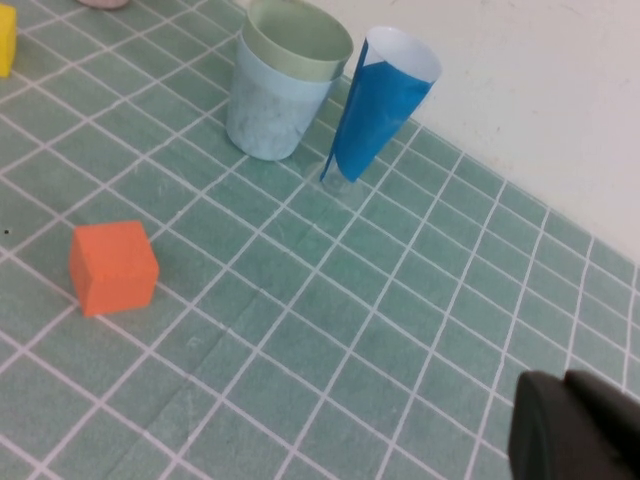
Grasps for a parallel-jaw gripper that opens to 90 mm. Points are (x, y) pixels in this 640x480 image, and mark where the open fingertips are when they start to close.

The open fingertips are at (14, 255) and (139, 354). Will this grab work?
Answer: No

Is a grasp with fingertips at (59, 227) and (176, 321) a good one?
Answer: Yes

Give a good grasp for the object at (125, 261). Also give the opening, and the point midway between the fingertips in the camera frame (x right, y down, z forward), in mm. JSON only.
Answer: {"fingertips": [[23, 267], [187, 291]], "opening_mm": 88, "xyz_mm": [-115, 18, 345]}

